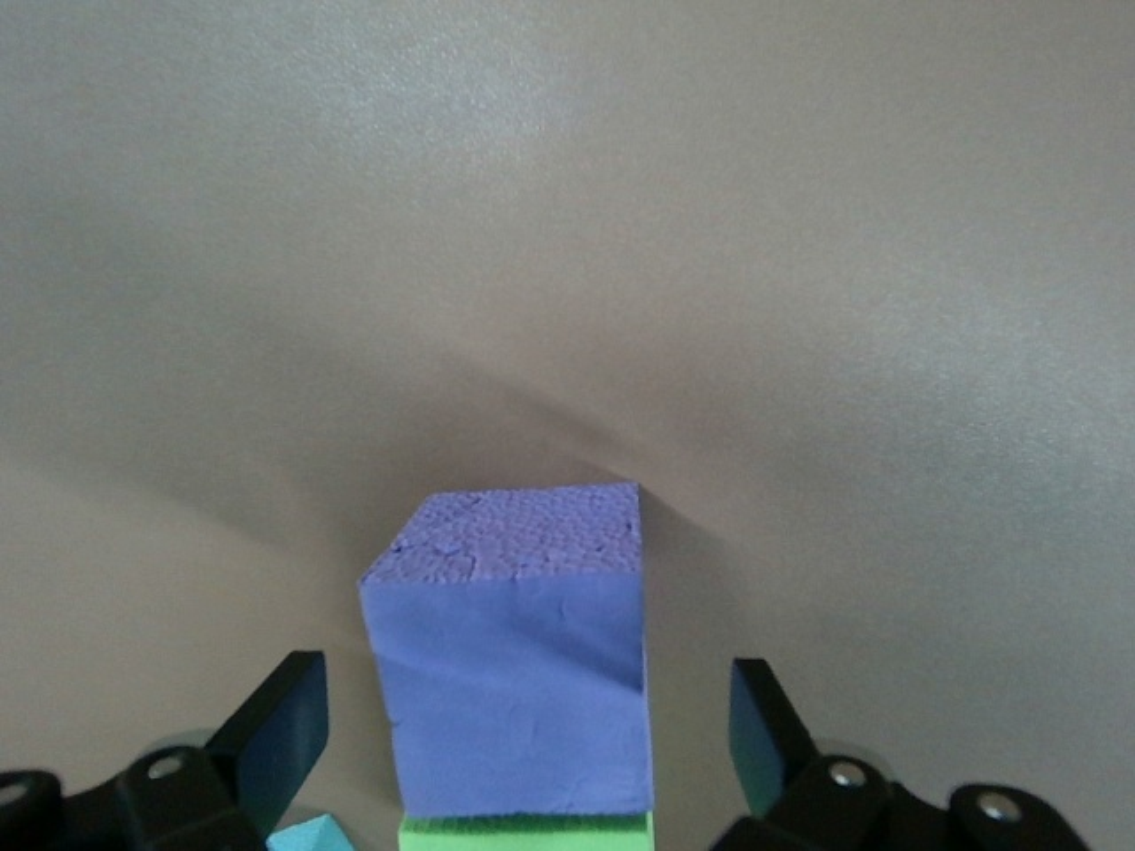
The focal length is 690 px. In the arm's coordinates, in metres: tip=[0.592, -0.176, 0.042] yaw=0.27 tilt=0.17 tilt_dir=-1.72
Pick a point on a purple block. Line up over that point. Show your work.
Purple block: at (513, 656)
Where the gripper would land: (530, 692)
Error right in the image ≈ -0.002 m
Error up in the image ≈ 0.017 m
Image right, in the arm's axes = (cos(yaw), sin(yaw)) = (cos(0.27), sin(0.27)) = (0.964, 0.267)
Image up, in the arm's axes = (-sin(yaw), cos(yaw)) = (-0.267, 0.964)
Move = error right × image right + error up × image up = -0.002 × (0.964, 0.267) + 0.017 × (-0.267, 0.964) = (-0.006, 0.016) m
New position = tip + move = (0.592, -0.176) + (-0.006, 0.016) = (0.586, -0.160) m
Distance to move = √((-0.006)² + 0.016²) = 0.017 m
Lined up to begin with (within 0.02 m)? 0.017 < 0.02, so yes
